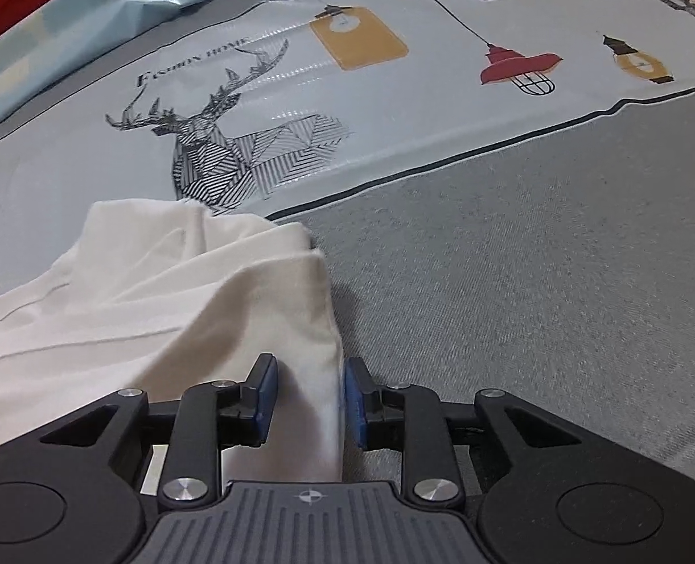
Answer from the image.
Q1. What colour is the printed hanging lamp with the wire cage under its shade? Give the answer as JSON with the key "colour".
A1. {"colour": "red"}

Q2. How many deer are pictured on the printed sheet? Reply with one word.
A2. One

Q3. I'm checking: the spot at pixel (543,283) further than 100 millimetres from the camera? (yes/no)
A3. yes

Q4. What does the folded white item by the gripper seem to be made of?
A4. Soft fabric

